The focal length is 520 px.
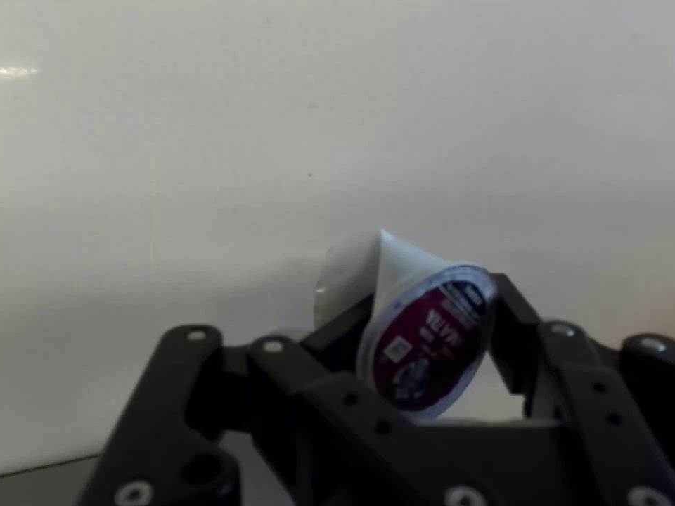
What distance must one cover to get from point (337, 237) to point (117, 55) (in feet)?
0.343

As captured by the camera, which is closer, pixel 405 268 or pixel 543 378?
pixel 543 378

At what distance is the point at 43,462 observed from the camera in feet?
0.785

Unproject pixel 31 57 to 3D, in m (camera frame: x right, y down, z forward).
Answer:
(-0.100, -0.064, 0.168)

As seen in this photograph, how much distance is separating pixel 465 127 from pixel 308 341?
12.1 cm

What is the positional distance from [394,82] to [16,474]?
239 millimetres

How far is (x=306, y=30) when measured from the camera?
0.180 meters

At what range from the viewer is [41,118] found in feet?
0.579

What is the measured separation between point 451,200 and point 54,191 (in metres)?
0.155

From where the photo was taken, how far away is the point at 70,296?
20.7cm

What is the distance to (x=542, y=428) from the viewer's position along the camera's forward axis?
0.317 feet

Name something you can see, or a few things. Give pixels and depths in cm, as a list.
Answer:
- pod [432,344]: 14.6 cm

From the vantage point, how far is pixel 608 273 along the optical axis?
0.827 feet

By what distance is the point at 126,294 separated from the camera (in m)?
0.211

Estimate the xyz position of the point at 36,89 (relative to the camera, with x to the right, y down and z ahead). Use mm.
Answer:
(-101, -55, 172)

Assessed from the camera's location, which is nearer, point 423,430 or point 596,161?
point 423,430

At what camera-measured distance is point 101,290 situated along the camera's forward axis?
0.208 metres

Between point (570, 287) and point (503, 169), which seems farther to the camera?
point (570, 287)
